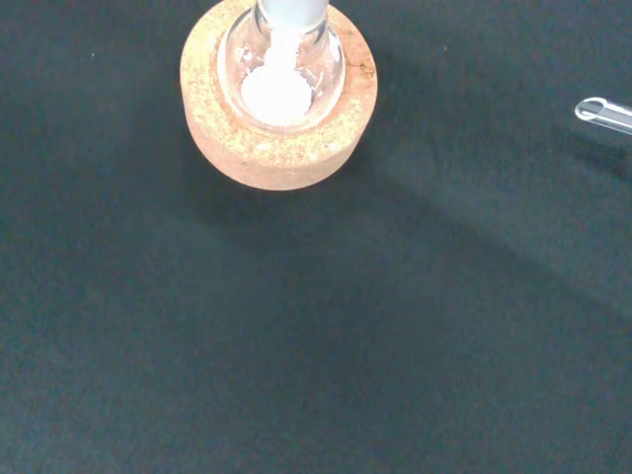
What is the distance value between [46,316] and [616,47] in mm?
291

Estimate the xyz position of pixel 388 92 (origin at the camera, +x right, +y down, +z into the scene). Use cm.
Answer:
(3.2, -6.7, 27.9)

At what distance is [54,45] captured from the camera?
0.26 m

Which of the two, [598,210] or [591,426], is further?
[598,210]

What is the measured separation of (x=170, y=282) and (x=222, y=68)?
0.09m

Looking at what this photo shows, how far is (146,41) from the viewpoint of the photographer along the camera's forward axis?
0.874ft

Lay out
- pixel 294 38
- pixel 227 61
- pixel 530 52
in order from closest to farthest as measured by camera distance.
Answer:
pixel 294 38, pixel 227 61, pixel 530 52

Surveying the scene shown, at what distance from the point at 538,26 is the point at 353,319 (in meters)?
0.18

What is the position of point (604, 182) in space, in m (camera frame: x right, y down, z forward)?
(0.133, -0.026, 0.284)

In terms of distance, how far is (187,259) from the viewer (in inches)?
9.64

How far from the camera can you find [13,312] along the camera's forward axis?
230 millimetres

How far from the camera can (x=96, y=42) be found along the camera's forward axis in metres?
0.26

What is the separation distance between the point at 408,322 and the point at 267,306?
59 mm

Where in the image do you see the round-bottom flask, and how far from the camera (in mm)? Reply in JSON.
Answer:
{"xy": [282, 68], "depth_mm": 222}

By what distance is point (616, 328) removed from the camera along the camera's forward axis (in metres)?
0.27

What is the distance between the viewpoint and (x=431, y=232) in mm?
264

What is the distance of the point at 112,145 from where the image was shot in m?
0.25

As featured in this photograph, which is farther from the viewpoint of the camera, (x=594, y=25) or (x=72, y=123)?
(x=594, y=25)
